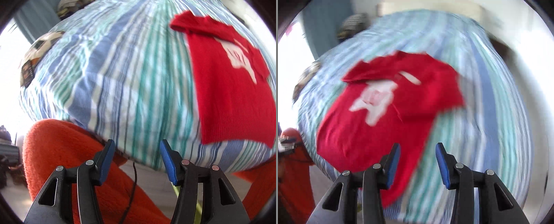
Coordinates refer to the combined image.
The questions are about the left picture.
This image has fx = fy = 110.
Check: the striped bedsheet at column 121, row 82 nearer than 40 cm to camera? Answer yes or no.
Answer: Yes.
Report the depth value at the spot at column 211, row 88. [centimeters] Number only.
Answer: 15
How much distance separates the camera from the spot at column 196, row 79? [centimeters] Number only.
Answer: 16
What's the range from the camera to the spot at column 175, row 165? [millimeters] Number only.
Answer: 72
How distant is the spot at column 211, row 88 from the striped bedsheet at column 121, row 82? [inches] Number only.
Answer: 6
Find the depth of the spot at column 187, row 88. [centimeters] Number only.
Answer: 16
